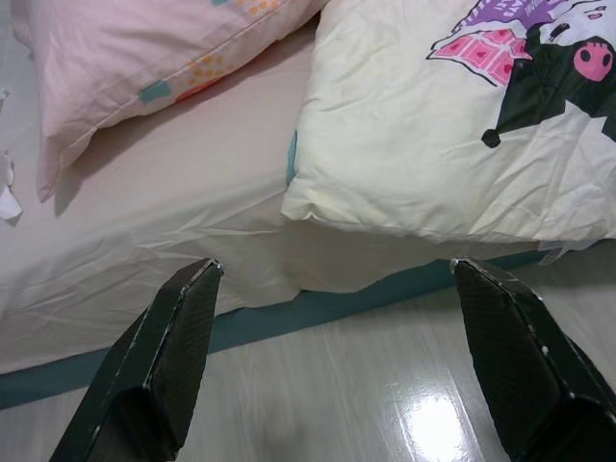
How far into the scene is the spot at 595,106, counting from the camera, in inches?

14.8

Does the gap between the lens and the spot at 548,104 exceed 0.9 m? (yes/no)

no

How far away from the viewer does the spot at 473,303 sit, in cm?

10.3

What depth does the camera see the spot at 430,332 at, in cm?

75.2

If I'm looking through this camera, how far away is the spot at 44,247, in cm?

51.2

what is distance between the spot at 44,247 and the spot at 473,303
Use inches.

22.2

